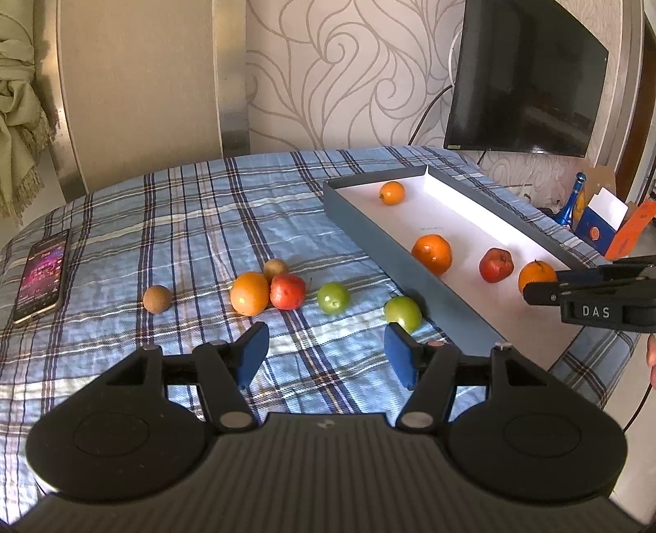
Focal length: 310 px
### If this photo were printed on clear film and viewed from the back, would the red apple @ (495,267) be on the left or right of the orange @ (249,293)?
left

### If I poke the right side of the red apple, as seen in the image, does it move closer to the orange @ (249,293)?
yes

